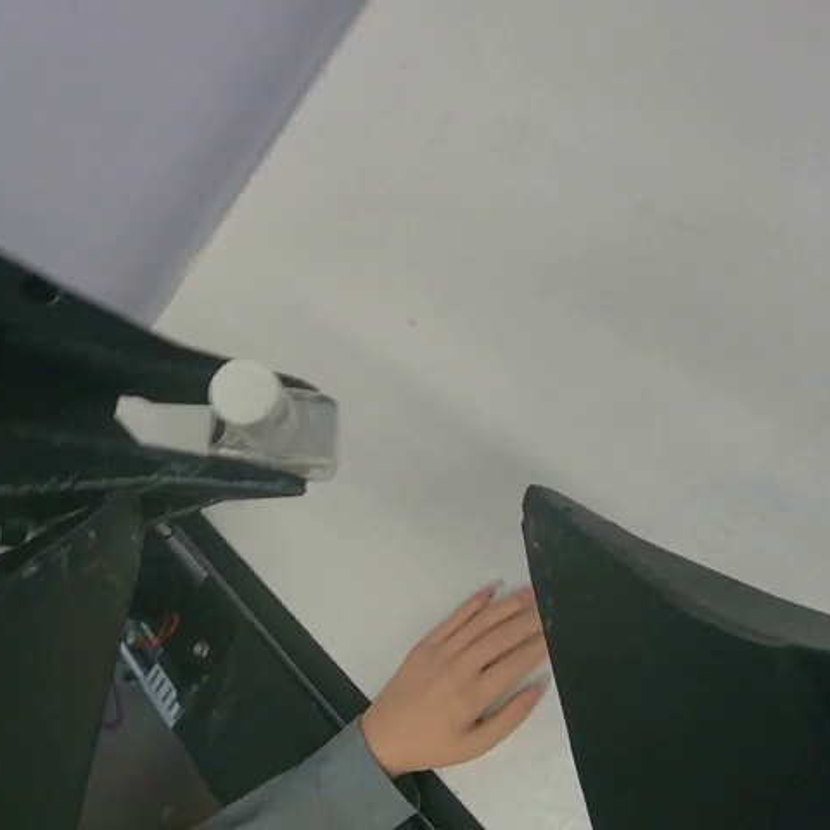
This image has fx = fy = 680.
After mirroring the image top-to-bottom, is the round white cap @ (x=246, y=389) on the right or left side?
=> left
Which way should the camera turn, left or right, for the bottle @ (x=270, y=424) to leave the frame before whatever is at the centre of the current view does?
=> right
